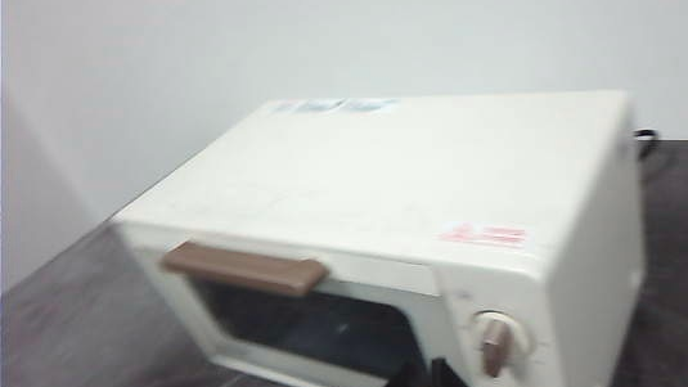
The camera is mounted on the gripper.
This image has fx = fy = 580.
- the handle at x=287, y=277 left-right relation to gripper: left
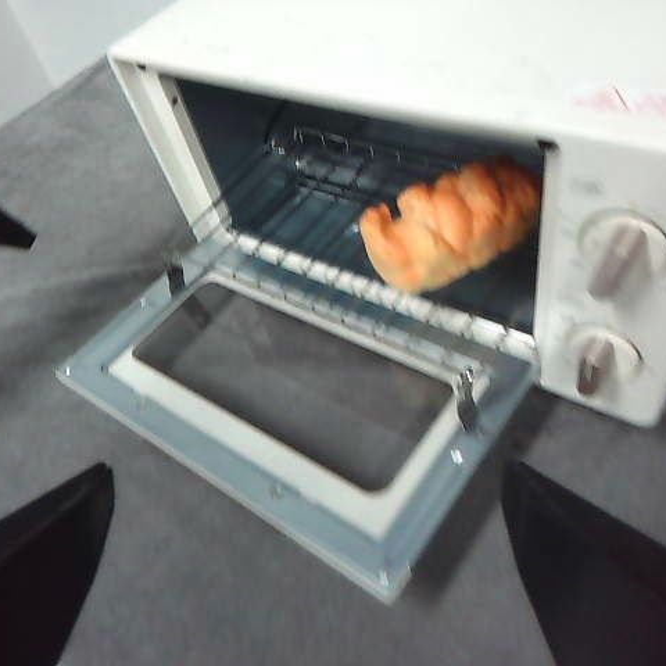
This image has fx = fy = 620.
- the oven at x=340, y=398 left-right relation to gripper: right
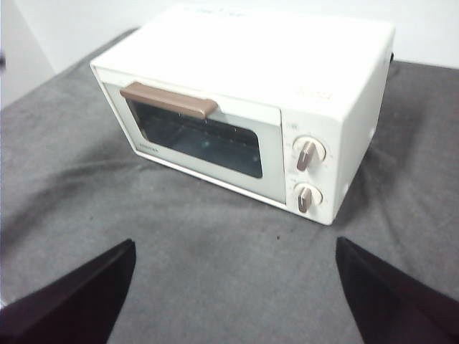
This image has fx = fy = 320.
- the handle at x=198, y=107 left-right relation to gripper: left
